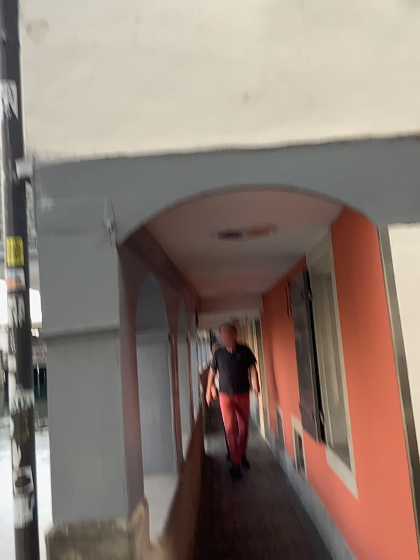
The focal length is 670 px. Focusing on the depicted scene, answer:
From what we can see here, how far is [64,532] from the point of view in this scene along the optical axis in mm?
2664

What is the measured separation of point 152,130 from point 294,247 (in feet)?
7.24

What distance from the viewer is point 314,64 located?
2790 millimetres

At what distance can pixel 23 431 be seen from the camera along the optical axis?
9.14 ft

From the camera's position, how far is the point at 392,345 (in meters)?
2.82

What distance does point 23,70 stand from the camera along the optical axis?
284cm

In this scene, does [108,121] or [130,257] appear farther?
[130,257]

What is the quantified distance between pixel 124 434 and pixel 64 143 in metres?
1.22

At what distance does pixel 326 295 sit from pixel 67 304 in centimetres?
245

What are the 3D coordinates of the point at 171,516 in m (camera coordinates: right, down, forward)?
(-0.21, 1.28, 3.71)

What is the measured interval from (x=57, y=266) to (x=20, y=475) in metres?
0.86

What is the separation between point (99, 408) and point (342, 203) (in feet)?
4.29

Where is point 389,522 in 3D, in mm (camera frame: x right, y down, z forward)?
(807, 1088, 3082)

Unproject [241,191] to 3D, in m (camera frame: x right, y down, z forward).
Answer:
(0.13, -0.37, 2.82)

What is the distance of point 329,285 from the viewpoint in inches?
184

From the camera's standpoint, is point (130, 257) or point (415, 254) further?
point (130, 257)

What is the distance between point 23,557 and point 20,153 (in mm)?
1638

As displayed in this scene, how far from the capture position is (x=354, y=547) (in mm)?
3655

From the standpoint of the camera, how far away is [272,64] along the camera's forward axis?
2.80 m

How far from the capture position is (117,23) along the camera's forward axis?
9.29 feet

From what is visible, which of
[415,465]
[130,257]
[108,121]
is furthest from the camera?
[130,257]

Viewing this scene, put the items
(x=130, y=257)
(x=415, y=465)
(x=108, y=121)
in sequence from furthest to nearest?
(x=130, y=257), (x=108, y=121), (x=415, y=465)
